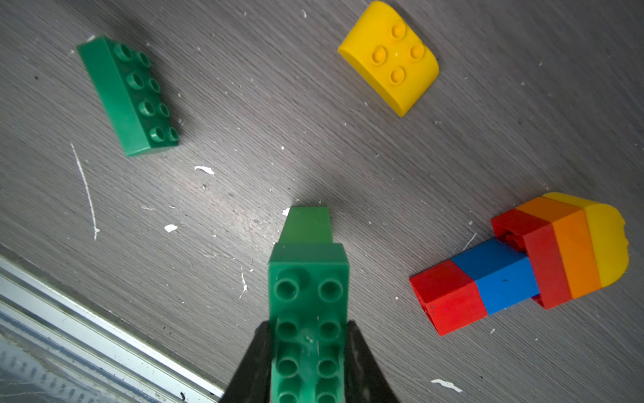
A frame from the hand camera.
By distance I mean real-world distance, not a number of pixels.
[INFO] range the spot at pixel (277, 236) to the spot at pixel (322, 132): 8.8 cm
[INFO] the spot at pixel (506, 256) depth beyond the spot at pixel (416, 71): 2.3 cm
[INFO] the spot at pixel (529, 377) vs the spot at pixel (304, 131) depth delta: 5.0 cm
[INFO] Euclidean distance the spot at pixel (304, 131) to the spot at pixel (286, 170): 3.1 cm
[INFO] 3D dist the spot at pixel (416, 71) to the spot at pixel (506, 256): 13.7 cm
[INFO] camera range to the spot at pixel (277, 236): 19.4 cm
[INFO] distance from camera to the spot at pixel (286, 170): 17.8 cm
